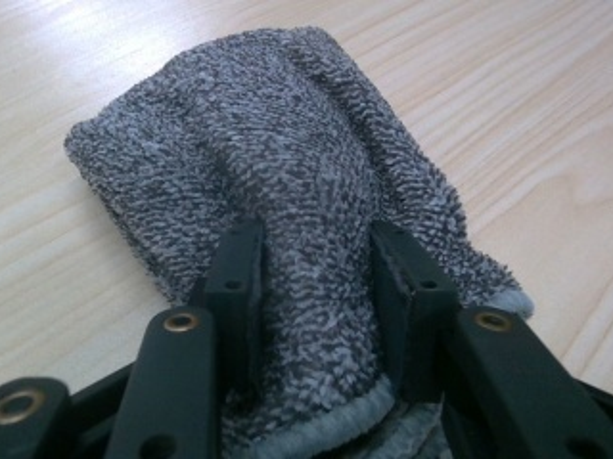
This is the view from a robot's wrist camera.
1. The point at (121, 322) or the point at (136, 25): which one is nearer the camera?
The point at (121, 322).
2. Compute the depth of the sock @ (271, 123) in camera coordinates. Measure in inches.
Around 4.3 inches.
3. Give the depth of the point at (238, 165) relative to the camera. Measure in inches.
Around 3.9 inches.
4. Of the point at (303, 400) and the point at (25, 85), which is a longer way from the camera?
The point at (25, 85).
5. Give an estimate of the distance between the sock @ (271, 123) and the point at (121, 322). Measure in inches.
Around 2.8 inches.
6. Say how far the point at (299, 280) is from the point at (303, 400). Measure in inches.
Around 0.9 inches.
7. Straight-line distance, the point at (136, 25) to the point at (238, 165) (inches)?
Around 5.9 inches.
